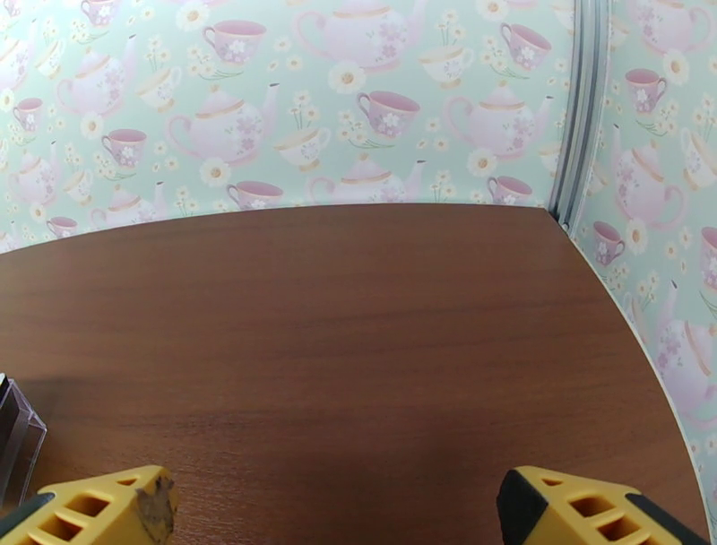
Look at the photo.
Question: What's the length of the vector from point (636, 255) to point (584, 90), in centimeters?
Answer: ~20 centimeters

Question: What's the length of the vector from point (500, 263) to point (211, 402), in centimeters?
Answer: ~27 centimeters

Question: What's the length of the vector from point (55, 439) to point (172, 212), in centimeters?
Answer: ~32 centimeters

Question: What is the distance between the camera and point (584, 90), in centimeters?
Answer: ~32 centimeters

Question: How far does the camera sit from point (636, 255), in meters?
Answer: ~0.29 meters

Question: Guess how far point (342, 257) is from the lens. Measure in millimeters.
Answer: ~332 millimeters

